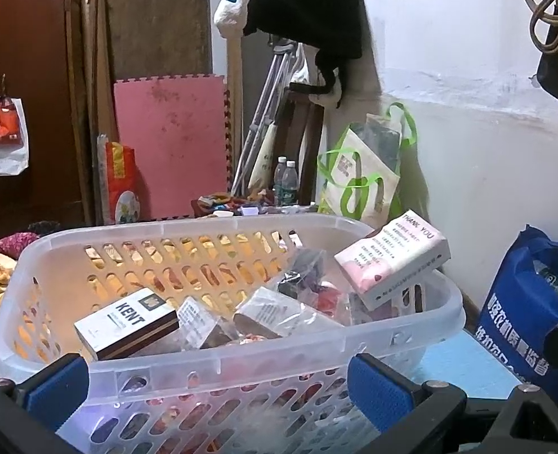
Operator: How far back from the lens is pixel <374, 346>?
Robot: 21.3 centimeters
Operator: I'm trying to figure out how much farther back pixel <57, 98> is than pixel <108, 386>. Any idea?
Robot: 180.6 centimeters
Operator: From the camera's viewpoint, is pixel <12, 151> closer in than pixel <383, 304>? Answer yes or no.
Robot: no
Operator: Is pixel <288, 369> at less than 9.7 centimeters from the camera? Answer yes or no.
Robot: no
